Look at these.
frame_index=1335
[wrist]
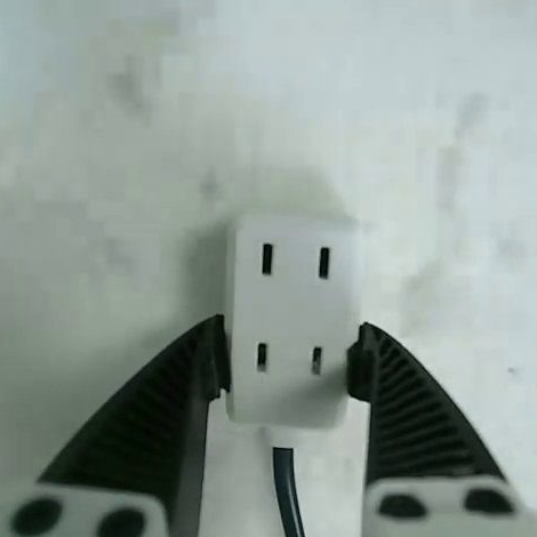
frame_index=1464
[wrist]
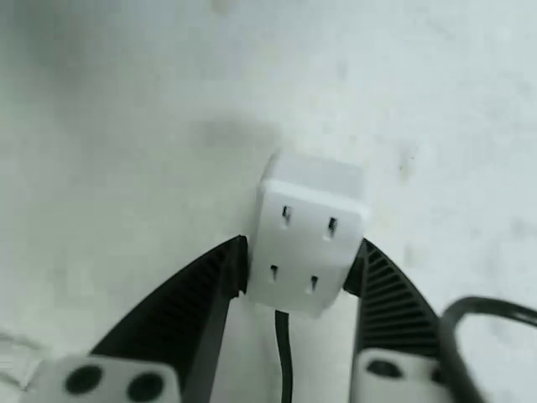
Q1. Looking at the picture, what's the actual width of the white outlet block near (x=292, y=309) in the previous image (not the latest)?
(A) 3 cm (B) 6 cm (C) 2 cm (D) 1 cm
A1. (A)

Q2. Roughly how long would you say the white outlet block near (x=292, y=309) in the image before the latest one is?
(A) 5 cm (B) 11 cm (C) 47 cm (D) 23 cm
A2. (A)

